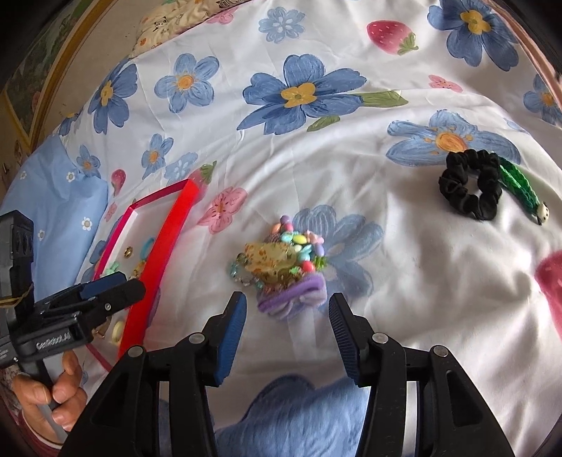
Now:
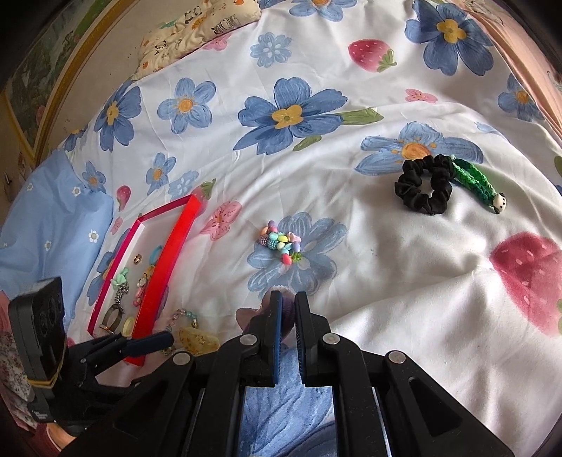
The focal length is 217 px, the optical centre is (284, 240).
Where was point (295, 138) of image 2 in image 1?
[309, 118]
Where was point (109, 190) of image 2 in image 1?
[104, 174]
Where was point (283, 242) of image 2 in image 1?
[300, 244]
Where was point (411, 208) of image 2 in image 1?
[459, 211]
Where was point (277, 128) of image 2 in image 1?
[287, 107]
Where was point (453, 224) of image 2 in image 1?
[502, 234]
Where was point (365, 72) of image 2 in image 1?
[385, 54]
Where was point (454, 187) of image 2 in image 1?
[501, 190]
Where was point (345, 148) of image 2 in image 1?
[370, 131]
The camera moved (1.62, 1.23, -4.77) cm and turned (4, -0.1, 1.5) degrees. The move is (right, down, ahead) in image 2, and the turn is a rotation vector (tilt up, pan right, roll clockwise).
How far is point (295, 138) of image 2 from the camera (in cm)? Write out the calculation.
Match in image 1: (309, 118)
Lens distortion: too large to triangulate
Depth by eye ~ 39.1 cm
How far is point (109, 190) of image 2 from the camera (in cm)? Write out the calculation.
Match in image 1: (104, 174)
Lens distortion: too large to triangulate
Depth by eye ~ 65.0 cm
